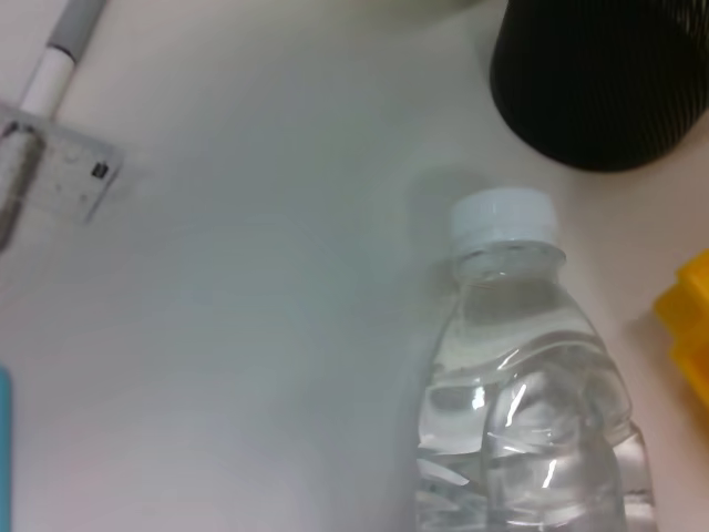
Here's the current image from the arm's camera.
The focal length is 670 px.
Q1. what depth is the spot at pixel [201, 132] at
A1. 249 mm

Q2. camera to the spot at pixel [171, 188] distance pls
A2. 241 mm

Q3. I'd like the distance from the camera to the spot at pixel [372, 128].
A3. 251 mm

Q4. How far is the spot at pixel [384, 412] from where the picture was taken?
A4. 215 mm

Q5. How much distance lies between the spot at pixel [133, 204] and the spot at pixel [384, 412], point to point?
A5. 115 mm

